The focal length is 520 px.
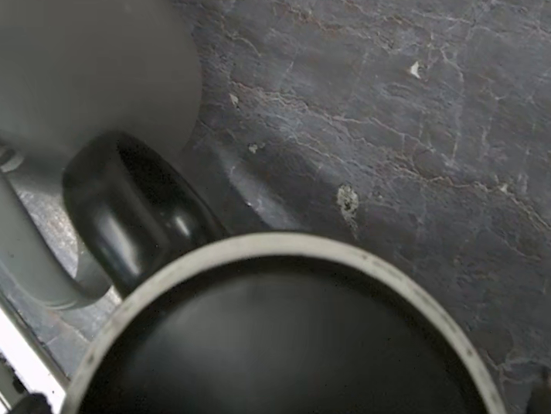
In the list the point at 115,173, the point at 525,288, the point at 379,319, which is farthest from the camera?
the point at 525,288

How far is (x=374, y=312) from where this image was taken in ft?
0.295

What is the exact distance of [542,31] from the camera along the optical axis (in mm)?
183

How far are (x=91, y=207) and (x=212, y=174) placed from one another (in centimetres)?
7.9

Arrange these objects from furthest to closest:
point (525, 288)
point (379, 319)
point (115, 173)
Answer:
1. point (525, 288)
2. point (115, 173)
3. point (379, 319)

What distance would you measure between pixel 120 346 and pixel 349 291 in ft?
0.130

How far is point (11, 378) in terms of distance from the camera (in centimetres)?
20.8

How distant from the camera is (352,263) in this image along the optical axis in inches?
3.55

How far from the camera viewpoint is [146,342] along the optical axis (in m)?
0.093

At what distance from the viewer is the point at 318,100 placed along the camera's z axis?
0.193m

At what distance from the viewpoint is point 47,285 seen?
149 mm

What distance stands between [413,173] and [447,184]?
0.012m

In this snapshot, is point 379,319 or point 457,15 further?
point 457,15

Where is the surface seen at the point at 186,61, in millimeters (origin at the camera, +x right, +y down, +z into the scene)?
(-31, -50, 184)

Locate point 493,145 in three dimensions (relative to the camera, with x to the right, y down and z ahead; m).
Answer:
(0.078, -0.021, 0.184)

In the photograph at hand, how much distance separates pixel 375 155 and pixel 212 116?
63 millimetres

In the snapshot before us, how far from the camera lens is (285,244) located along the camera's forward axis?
0.091 meters

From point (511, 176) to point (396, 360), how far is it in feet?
0.385

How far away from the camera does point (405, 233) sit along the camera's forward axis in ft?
0.612

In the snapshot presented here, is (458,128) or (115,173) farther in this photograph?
(458,128)

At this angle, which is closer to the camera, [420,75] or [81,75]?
[81,75]

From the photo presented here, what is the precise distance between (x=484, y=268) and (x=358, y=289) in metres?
0.109

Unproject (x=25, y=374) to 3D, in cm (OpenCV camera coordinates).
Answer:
(-8.9, 5.4, 20.0)
